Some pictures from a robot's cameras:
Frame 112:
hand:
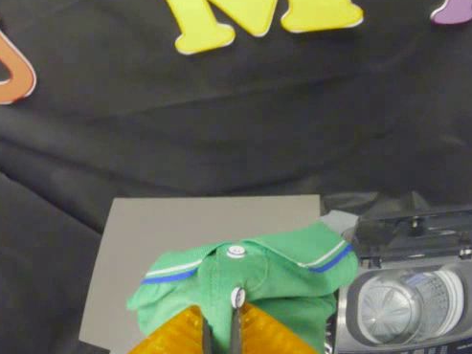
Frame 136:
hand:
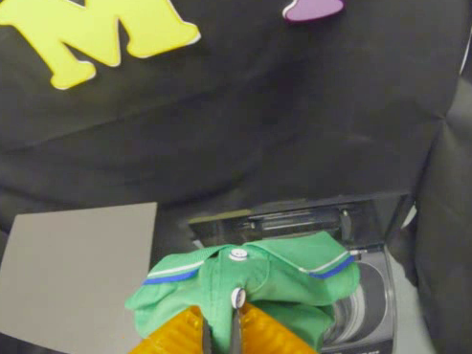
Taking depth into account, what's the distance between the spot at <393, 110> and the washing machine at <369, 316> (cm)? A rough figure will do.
Looks like 59 cm.

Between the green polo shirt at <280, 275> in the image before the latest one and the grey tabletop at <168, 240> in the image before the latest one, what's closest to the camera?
The green polo shirt is the nearer one.

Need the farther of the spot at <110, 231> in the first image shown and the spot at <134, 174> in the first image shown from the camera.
The spot at <134, 174> in the first image shown is the more distant one.

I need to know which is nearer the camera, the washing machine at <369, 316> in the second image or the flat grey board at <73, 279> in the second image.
The closer one is the flat grey board.

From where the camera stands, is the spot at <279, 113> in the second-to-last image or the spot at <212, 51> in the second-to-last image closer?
Should be the spot at <212, 51> in the second-to-last image.

